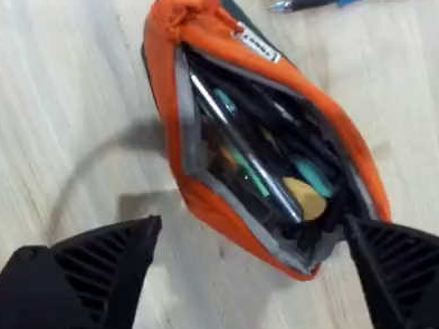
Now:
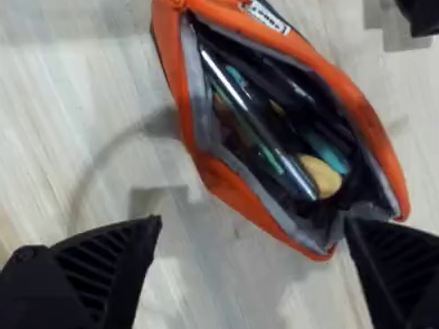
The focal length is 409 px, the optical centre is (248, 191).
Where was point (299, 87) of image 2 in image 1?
[287, 112]
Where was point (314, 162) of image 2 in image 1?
[299, 185]
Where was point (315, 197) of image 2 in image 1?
[299, 220]
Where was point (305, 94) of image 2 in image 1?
[292, 118]
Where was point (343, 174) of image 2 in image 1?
[327, 197]
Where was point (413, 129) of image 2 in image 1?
[395, 155]
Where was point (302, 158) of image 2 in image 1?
[287, 181]
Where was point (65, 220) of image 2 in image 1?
[47, 236]
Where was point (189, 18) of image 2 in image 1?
[183, 49]
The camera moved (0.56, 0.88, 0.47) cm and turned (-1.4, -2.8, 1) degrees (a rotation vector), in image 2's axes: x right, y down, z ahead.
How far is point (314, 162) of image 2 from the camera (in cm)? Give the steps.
Same point in image 1: (299, 185)
Lens distortion: small
Corrected for the turn = (299, 185) rotated by (1.4, 2.8, -1) degrees = (319, 174)
Disparity in y = 174 − 162 = 12 px
Pixels from centre = 174 − 191 = -17 px
Depth = (focal length × move down − pixels from centre × move ahead) / disparity = (409 × 0.88 − (-17) × 0.47) / 12 = (359.92 − (-7.99)) / 12 = 367.91 / 12 = 30.7 cm
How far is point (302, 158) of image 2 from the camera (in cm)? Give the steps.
Same point in image 1: (287, 181)
Lens distortion: small
Corrected for the turn = (287, 181) rotated by (1.4, 2.8, -1) degrees = (307, 170)
Disparity in y = 170 − 158 = 12 px
Pixels from centre = 170 − 191 = -21 px
Depth = (focal length × move down − pixels from centre × move ahead) / disparity = (409 × 0.88 − (-21) × 0.47) / 12 = (359.92 − (-9.87)) / 12 = 369.79 / 12 = 30.8 cm
